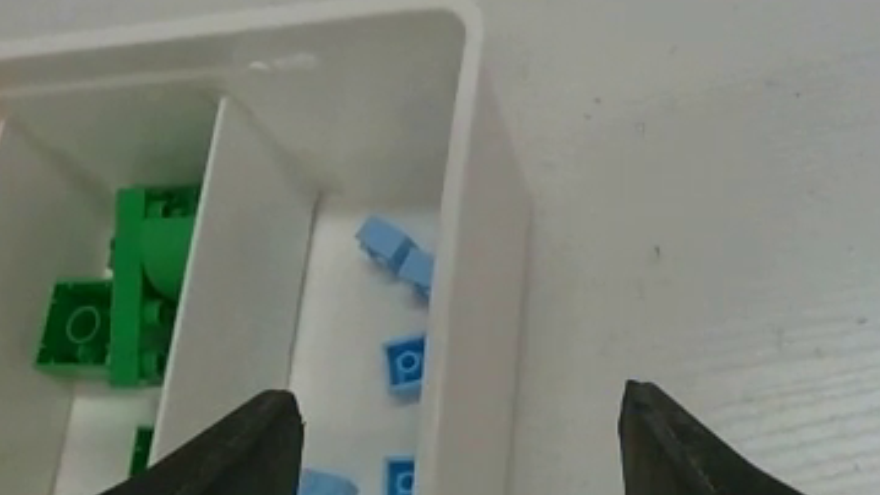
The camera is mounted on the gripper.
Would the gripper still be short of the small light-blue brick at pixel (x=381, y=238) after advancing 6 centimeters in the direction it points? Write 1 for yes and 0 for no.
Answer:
1
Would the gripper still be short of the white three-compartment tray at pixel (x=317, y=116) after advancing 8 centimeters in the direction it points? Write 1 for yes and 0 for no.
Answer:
1
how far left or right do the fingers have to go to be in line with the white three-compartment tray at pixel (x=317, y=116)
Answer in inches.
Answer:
1.9 left
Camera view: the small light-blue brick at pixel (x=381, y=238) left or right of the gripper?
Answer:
left
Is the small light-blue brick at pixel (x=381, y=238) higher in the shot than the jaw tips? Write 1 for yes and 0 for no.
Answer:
1
